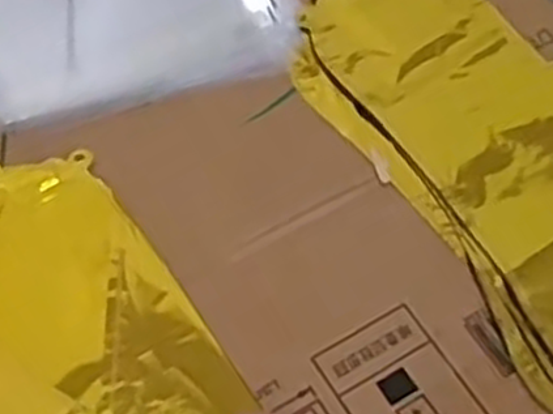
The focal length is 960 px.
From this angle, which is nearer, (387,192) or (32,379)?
(32,379)

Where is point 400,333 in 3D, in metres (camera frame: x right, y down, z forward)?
(0.070, 0.072, 0.549)

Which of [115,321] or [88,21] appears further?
[88,21]

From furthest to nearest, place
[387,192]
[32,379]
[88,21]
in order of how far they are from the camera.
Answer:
[88,21] > [387,192] > [32,379]

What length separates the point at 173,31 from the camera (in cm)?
65.9

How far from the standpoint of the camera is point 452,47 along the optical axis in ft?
2.155

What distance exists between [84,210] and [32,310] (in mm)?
67

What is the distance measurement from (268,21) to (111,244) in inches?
7.98

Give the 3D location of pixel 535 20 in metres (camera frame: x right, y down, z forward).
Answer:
(0.190, -0.138, 0.703)

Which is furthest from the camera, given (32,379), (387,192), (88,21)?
(88,21)

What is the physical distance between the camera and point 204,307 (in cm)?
54.2

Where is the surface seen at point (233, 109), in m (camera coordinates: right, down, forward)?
(-0.028, -0.064, 0.622)

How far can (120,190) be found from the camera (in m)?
0.578

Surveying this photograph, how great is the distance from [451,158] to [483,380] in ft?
0.476

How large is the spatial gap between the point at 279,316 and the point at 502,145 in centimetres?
18.6

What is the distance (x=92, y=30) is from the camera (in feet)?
2.162

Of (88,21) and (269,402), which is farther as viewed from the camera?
(88,21)

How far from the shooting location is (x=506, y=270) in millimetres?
571

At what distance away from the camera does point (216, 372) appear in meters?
0.524

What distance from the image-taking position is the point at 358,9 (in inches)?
26.13

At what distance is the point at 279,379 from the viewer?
1.721 feet

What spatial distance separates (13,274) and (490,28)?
14.22 inches

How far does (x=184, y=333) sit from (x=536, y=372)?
0.198 metres
